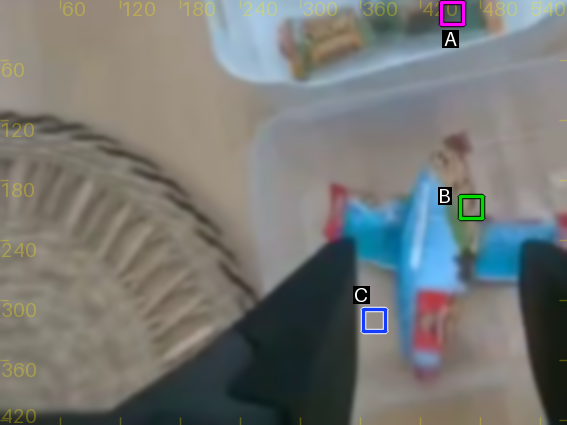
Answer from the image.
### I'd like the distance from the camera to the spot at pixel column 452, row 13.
Around 36.3 cm.

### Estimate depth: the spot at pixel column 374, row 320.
Around 35.9 cm.

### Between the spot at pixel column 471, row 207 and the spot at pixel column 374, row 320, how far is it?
Around 8.1 cm.

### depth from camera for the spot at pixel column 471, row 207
Around 33.2 cm.

